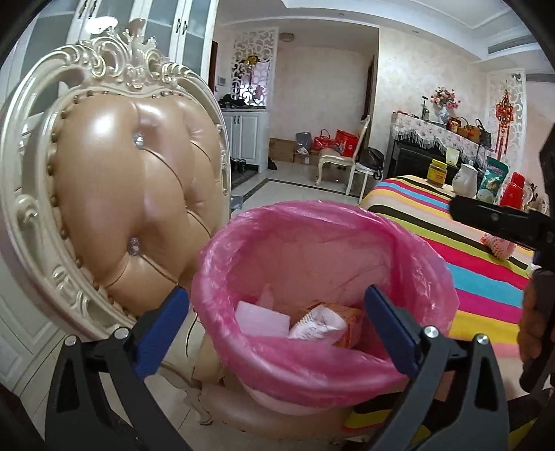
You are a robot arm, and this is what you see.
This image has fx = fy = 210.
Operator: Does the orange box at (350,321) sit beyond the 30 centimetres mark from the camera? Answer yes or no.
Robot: no
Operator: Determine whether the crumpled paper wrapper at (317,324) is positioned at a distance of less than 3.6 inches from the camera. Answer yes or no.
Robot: no
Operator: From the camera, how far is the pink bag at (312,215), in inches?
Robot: 9.9
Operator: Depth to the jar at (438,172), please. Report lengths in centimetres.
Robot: 68.9
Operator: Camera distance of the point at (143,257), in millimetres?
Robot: 231
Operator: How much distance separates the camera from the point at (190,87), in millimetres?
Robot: 373
